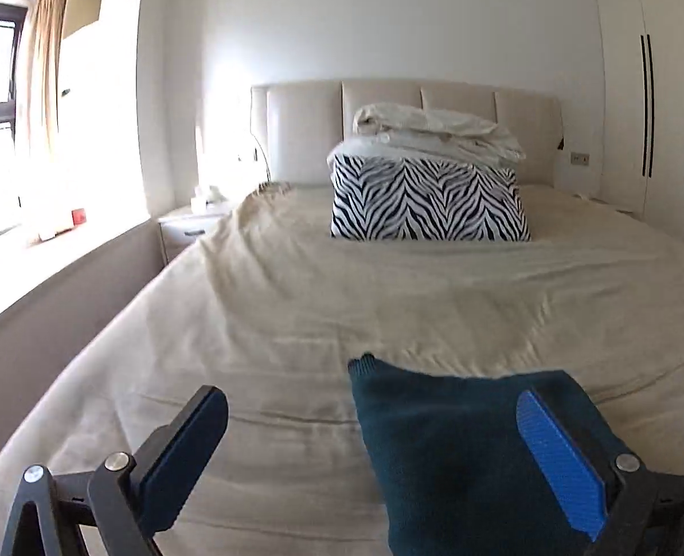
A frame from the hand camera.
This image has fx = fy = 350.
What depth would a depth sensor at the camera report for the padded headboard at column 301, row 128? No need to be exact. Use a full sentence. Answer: The padded headboard at column 301, row 128 sits 1.8 meters from the camera.
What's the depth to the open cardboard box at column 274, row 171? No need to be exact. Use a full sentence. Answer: No open cardboard box in view, so I can't say.
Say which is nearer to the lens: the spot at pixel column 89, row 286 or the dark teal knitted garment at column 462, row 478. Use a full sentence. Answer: Between the spot at pixel column 89, row 286 and the dark teal knitted garment at column 462, row 478, the one more in the foreground is the dark teal knitted garment at column 462, row 478.
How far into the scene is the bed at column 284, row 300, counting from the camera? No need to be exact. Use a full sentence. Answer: In camera coordinates, the bed at column 284, row 300 has a depth of 0.6 meters.
